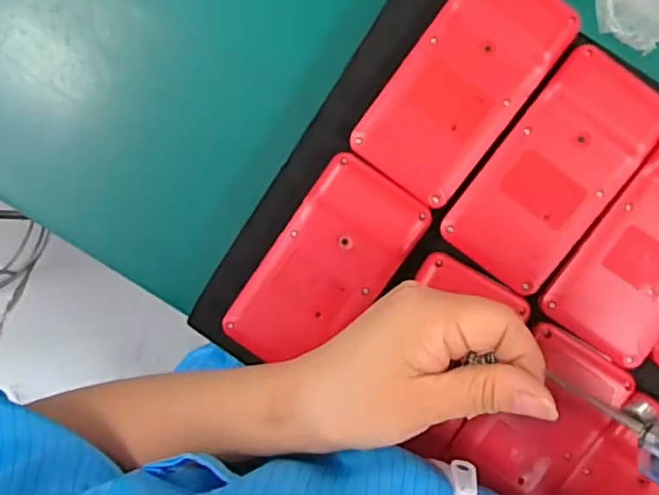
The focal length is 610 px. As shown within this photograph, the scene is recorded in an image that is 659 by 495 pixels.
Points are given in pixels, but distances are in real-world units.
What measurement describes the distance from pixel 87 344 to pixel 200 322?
0.962 m

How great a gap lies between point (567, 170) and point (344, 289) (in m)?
0.130

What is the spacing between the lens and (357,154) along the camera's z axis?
31.9 centimetres

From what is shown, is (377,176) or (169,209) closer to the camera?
(377,176)

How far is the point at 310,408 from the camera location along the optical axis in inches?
10.30

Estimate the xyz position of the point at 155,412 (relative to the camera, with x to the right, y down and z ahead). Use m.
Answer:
(-0.081, 0.077, 0.280)

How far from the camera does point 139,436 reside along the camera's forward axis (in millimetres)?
278

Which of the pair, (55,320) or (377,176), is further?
(55,320)

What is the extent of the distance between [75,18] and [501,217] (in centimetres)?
28.7

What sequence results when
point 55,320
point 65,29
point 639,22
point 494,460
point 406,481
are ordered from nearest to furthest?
point 406,481 → point 639,22 → point 494,460 → point 65,29 → point 55,320

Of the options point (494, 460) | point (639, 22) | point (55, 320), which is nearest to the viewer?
point (639, 22)

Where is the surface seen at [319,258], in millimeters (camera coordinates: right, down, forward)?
(-6, 6, 326)

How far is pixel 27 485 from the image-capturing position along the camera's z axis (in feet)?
0.801

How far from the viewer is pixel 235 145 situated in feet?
1.284

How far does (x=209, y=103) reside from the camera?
0.391 metres

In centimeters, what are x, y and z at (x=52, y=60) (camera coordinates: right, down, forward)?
(-17.4, -11.7, 38.4)

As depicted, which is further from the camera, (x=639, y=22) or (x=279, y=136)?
(x=279, y=136)

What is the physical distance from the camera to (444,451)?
1.091ft

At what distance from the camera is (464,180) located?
12.53 inches

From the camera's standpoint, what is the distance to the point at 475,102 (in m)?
0.313

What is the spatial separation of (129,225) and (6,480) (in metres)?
0.184

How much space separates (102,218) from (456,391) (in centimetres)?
25.3

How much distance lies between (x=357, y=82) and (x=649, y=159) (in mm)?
155
